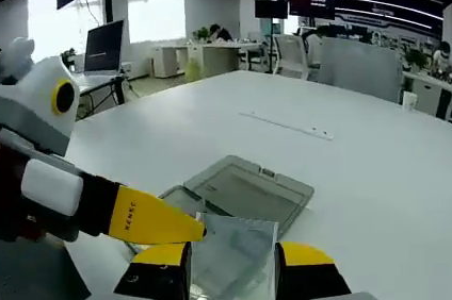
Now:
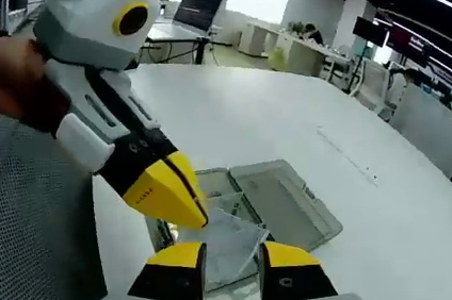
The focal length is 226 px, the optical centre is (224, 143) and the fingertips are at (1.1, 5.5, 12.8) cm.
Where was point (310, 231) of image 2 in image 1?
[284, 205]
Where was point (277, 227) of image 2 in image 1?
[249, 215]
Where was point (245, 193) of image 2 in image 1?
[206, 198]
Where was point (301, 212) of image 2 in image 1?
[266, 193]
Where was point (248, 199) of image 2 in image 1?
[212, 202]
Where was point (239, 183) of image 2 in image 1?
[197, 192]
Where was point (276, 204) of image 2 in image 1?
[240, 196]
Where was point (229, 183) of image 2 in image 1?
[189, 196]
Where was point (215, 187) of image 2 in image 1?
[179, 206]
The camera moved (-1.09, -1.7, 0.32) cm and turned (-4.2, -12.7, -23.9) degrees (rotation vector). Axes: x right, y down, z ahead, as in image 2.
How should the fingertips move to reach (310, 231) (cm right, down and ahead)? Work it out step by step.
In image 1: (284, 205)
Lens distortion: too large to triangulate
Depth by eye: about 27.8 cm
Right of the camera: about 11.8 cm
Down from the camera: about 12.1 cm
Offset = (right, down, depth) - fingertips = (11.8, 12.1, 27.8) - (1.1, 5.5, 12.8) = (10.7, 6.6, 15.0) cm
Between the fingers? no
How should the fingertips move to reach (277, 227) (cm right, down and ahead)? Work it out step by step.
In image 1: (249, 215)
Lens distortion: too large to triangulate
Depth by eye: about 27.2 cm
Right of the camera: about 6.8 cm
Down from the camera: about 10.8 cm
Offset = (right, down, depth) - fingertips = (6.8, 10.8, 27.2) - (1.1, 5.5, 12.8) = (5.7, 5.3, 14.4) cm
Between the fingers? no
